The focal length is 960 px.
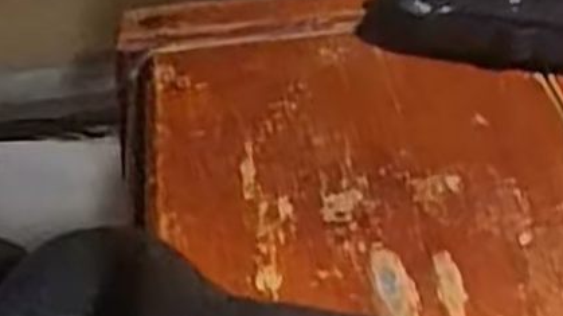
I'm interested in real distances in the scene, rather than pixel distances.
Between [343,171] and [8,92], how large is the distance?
79.4 centimetres

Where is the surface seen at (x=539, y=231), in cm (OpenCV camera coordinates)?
(9.8, 2.8, 36.3)

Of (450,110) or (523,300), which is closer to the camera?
(523,300)

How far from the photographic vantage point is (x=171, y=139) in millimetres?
406

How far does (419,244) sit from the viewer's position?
1.183 ft

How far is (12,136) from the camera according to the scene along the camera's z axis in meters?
1.208

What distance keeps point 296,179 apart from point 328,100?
0.049 meters

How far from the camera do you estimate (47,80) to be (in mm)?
1085

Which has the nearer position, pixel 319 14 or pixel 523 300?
pixel 523 300

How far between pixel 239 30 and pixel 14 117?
76.3 centimetres

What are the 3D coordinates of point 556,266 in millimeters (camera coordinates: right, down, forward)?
(101, 40, 350)

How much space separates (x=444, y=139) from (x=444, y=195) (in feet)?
0.108

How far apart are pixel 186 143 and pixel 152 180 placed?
0.075 feet

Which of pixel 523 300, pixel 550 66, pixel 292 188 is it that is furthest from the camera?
pixel 550 66

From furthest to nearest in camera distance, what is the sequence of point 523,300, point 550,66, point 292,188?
point 550,66, point 292,188, point 523,300

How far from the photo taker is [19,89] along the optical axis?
110.6cm

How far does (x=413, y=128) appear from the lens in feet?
1.345

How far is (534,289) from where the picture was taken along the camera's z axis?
342 millimetres

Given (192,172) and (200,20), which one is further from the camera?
(200,20)

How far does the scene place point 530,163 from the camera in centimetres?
39.3

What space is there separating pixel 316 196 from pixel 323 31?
0.110 m

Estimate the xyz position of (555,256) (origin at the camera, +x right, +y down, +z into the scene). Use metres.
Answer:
(0.101, 0.036, 0.353)

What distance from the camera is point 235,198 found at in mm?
381
